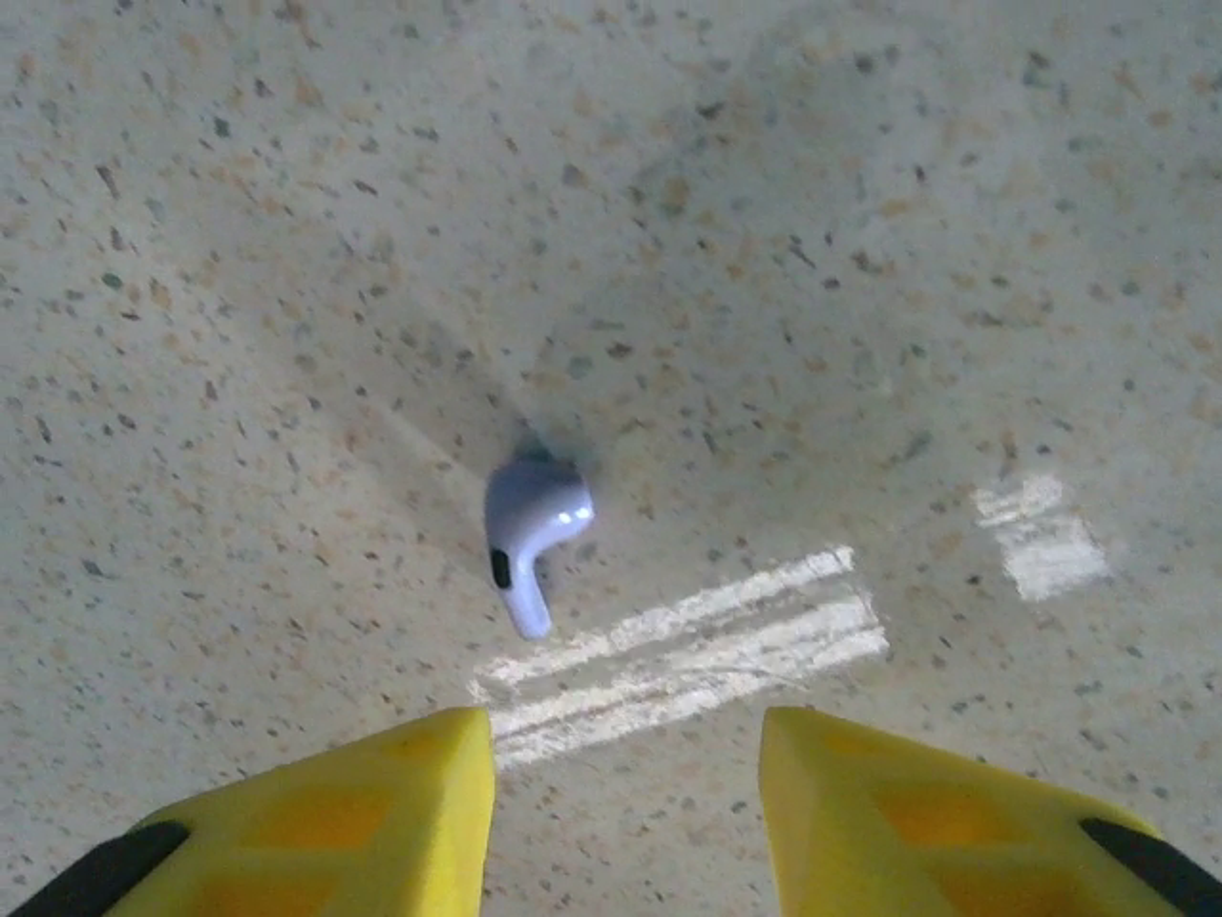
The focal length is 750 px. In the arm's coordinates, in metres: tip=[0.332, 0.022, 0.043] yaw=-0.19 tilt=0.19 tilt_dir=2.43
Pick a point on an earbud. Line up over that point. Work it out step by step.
Earbud: pixel (537, 501)
Going straight down, the gripper lands at: (657, 602)
Error right in the image ≈ -0.017 m
Error up in the image ≈ 0.022 m
Image right, in the arm's axes = (cos(yaw), sin(yaw)) = (cos(-0.19), sin(-0.19)) = (0.982, -0.189)
Image up, in the arm's axes = (-sin(yaw), cos(yaw)) = (0.189, 0.982)
Move = error right · image right + error up · image up = -0.017 · (0.982, -0.189) + 0.022 · (0.189, 0.982) = (-0.013, 0.025) m
New position = tip + move = (0.332, 0.022) + (-0.013, 0.025) = (0.319, 0.047) m
Length of the move = √((-0.013)² + 0.025²) = 0.028 m
Lined up to begin with (within 0.02 m)? 0.028 ≥ 0.02, so no
